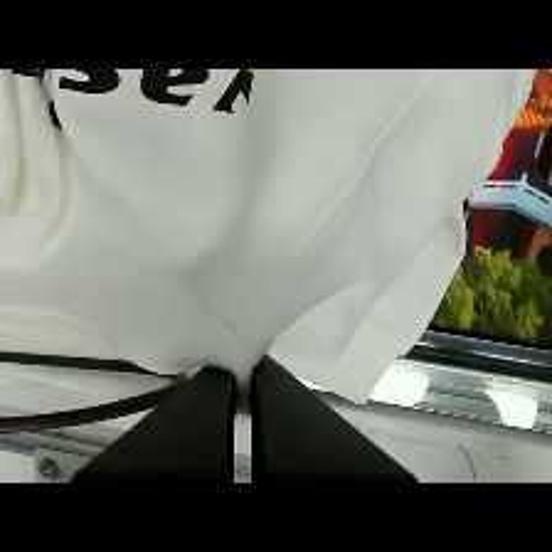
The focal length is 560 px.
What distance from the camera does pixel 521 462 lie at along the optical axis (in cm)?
41.5

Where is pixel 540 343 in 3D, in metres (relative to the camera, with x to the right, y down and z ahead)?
(0.201, 0.025, 0.379)

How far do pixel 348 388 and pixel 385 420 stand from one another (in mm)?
45

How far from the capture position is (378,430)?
0.427 metres

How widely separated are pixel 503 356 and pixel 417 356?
56 millimetres

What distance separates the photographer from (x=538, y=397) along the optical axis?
1.295 feet

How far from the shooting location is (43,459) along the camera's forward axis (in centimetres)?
50.7

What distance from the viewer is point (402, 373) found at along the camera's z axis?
0.409 metres

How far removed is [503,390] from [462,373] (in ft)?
0.101

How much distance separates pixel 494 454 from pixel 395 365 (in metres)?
0.101

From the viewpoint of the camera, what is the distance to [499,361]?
39.1cm

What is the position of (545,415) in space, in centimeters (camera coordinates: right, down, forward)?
(21.5, 7.7, 39.8)

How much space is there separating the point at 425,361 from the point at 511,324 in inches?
2.42

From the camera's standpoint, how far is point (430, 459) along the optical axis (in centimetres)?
42.9

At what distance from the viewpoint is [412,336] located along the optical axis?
38.3 cm

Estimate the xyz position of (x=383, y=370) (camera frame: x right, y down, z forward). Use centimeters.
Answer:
(10.2, 4.6, 40.0)

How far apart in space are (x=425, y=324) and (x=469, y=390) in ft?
0.221

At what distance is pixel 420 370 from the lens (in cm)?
40.6
